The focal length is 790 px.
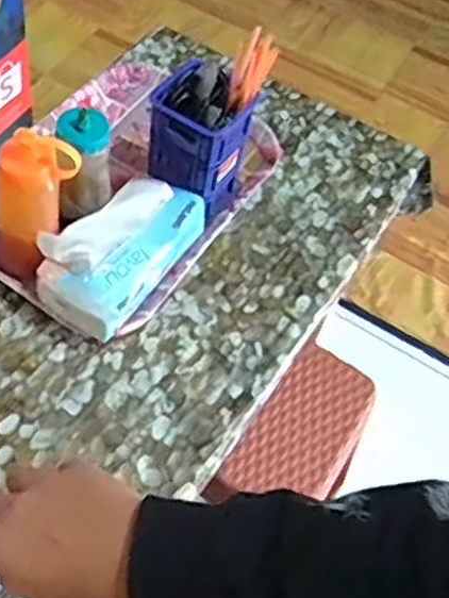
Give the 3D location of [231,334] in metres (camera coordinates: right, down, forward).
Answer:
(0.006, 0.038, 0.918)

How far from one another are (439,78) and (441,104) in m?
0.135

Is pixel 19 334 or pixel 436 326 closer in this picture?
pixel 19 334

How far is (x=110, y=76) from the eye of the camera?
1104 millimetres

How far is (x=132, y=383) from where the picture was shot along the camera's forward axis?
868mm

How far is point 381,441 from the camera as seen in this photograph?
189.9 cm

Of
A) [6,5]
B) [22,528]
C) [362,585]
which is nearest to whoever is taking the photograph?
[362,585]

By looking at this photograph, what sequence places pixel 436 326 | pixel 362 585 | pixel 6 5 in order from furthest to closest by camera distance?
pixel 436 326
pixel 6 5
pixel 362 585

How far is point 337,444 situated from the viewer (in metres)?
1.213

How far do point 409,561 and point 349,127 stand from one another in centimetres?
77.8

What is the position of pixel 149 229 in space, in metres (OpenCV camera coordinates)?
(-0.086, -0.080, 0.896)

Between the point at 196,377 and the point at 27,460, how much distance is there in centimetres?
19.9

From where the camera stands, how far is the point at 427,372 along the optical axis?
188.7 cm

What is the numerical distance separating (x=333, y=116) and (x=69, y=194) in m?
0.443

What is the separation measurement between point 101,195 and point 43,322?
0.160m

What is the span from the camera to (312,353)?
1276 mm

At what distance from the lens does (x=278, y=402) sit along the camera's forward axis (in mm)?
1236

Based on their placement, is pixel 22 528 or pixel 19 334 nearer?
pixel 22 528

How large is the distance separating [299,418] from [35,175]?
0.616 meters

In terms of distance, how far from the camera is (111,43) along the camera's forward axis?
7.599 feet

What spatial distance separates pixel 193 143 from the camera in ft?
2.908

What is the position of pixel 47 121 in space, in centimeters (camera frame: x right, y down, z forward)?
(-23.3, -23.3, 100.8)

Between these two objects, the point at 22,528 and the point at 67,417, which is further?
the point at 67,417
